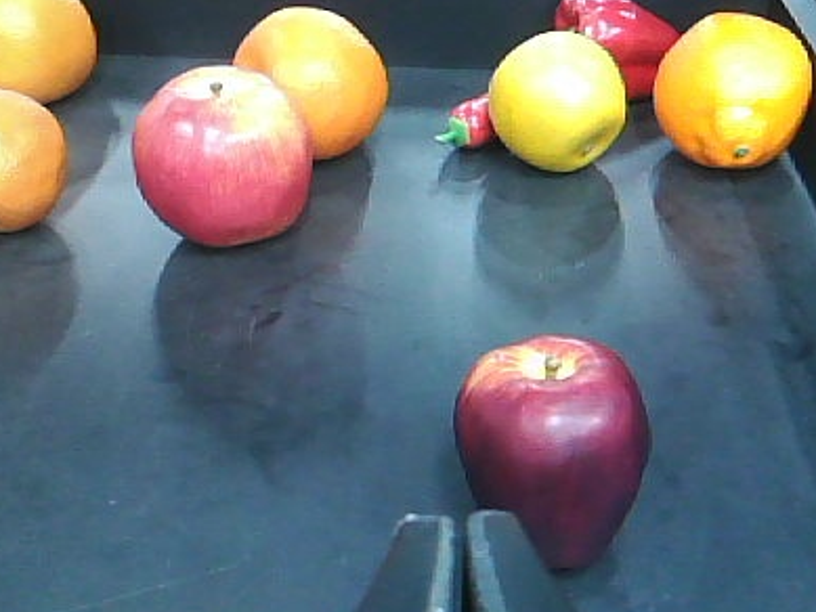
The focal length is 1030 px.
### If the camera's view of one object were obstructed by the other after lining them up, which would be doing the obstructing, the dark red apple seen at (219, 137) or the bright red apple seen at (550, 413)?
the bright red apple

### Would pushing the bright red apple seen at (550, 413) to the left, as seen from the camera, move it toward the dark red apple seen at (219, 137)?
yes

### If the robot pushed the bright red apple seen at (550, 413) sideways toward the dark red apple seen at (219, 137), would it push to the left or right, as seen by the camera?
left

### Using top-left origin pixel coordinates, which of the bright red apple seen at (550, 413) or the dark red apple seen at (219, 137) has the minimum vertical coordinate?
the dark red apple

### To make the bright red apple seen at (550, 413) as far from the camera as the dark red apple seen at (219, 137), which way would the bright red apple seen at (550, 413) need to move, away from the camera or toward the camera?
away from the camera

